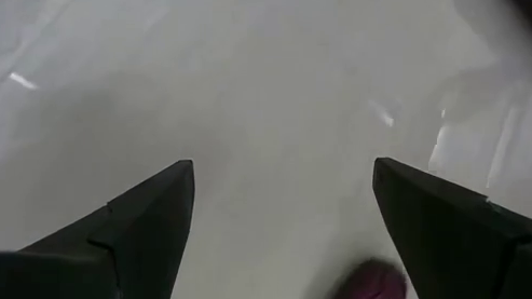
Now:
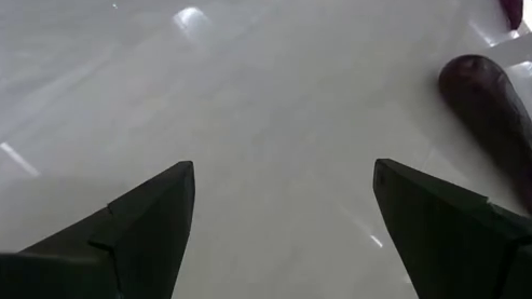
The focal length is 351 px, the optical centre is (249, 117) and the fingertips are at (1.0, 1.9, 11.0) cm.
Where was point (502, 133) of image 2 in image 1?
out of view
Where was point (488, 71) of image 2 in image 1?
out of view
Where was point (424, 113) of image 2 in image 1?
[482, 10]
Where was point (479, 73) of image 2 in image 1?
out of view
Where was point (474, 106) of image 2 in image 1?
out of view
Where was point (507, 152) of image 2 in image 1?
out of view
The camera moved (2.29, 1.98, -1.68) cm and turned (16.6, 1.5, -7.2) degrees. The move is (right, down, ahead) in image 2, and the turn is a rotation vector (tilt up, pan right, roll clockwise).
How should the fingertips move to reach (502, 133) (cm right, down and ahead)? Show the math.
Match in image 1: out of view, so can't triangulate
Depth: about 26.2 cm
Right of the camera: about 19.1 cm
Down from the camera: about 1.2 cm
Offset = (right, down, depth) - fingertips = (19.1, 1.2, 26.2) - (1.0, 1.9, 11.0) = (18.1, -0.7, 15.2) cm
Between the fingers? no
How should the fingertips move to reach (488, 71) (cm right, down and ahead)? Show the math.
Match in image 1: out of view, so can't triangulate
Depth: about 25.4 cm
Right of the camera: about 17.5 cm
Down from the camera: about -3.4 cm
Offset = (right, down, depth) - fingertips = (17.5, -3.4, 25.4) - (1.0, 1.9, 11.0) = (16.5, -5.3, 14.4) cm
Between the fingers? no
